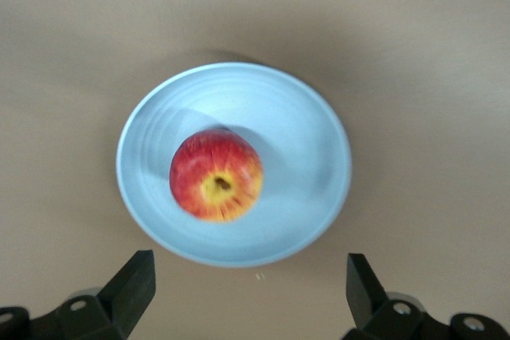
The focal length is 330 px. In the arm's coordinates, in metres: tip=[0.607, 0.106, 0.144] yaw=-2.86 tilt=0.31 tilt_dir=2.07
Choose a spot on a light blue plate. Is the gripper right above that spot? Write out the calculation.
Light blue plate: at (294, 155)
Where the gripper would land: (249, 185)
Error right in the image ~ 0.041 m
Error up in the image ~ 0.001 m
Image right, in the arm's axes = (cos(yaw), sin(yaw)) = (cos(-2.86), sin(-2.86)) = (-0.961, -0.278)
Image up, in the arm's axes = (-sin(yaw), cos(yaw)) = (0.278, -0.961)
Move = error right * image right + error up * image up = 0.041 * (-0.961, -0.278) + 0.001 * (0.278, -0.961) = (-0.039, -0.012) m
New position = tip + move = (0.607, 0.106) + (-0.039, -0.012) = (0.568, 0.094) m
Length of the move = sqrt((-0.039)**2 + (-0.012)**2) = 0.041 m
Lined up (within 0.02 m)? 0.041 >= 0.02, so no
